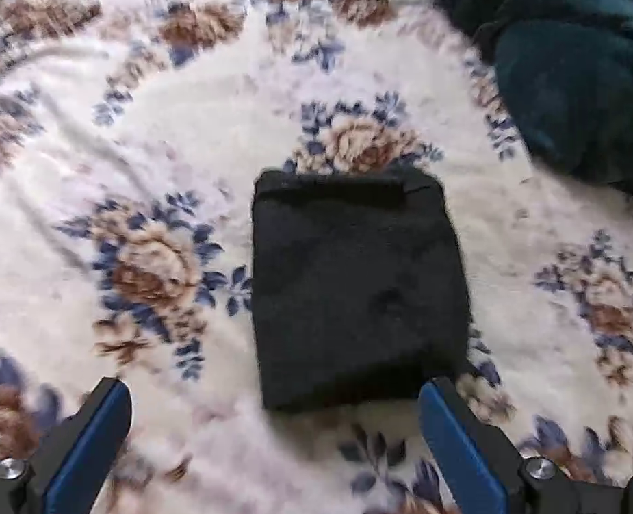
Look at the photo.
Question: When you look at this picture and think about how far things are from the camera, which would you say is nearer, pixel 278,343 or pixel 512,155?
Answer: That would be pixel 278,343.

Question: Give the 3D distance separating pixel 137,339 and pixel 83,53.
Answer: Estimated: 54.2 cm.

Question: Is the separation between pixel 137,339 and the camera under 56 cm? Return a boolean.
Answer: True

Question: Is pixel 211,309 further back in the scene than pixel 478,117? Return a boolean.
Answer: False

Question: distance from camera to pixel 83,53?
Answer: Maybe 58.7 cm.

